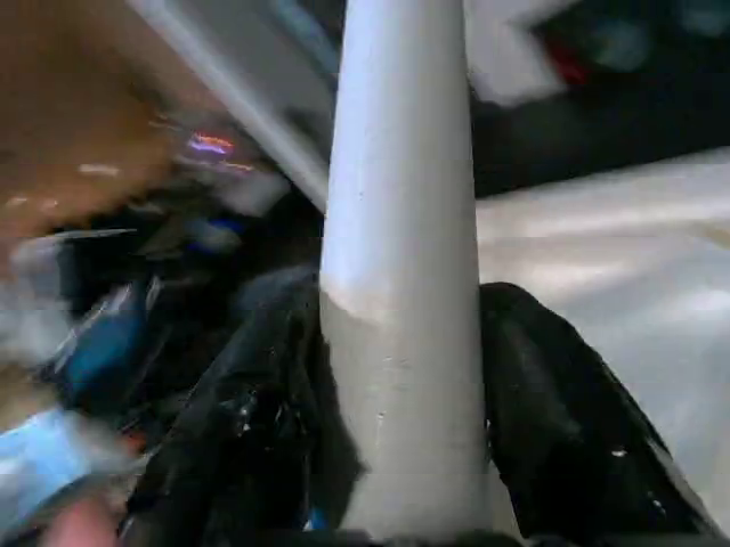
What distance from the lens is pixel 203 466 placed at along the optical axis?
6.3 centimetres

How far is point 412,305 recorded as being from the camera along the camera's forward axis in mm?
86

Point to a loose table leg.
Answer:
(399, 228)

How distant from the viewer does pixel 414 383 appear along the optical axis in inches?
3.18
